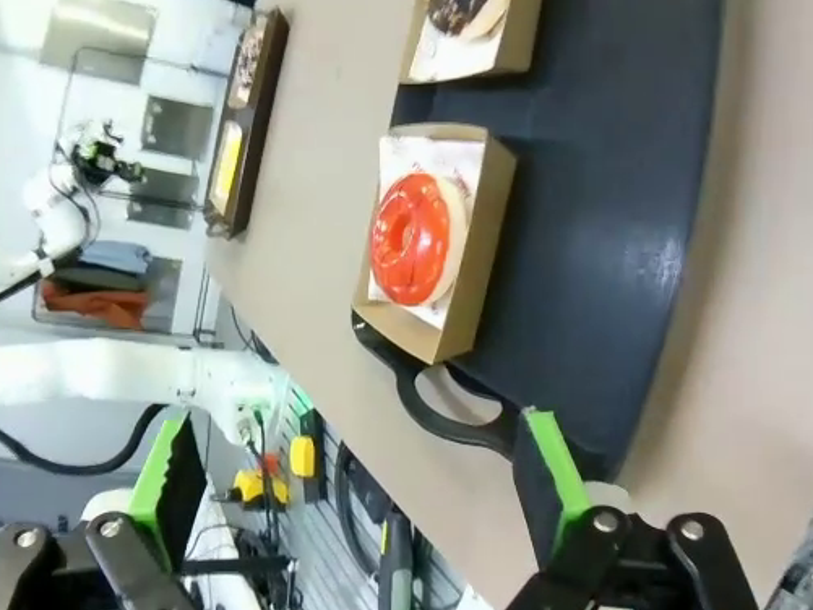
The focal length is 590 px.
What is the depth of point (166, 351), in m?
1.05
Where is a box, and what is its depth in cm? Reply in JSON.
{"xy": [434, 55], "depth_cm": 41.4}
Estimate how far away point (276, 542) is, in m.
0.97
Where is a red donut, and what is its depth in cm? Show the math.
Pixel: (419, 219)
Edges: (399, 303), (434, 177)
Size in pixels = sqrt((434 - 399)^2 + (303 - 177)^2) = 131 px
Physical size ≈ 8.6 cm
Depth = focal length * physical size / size in pixels = 590 * 8.6 / 131 = 38.7 cm
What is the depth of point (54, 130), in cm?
384.3
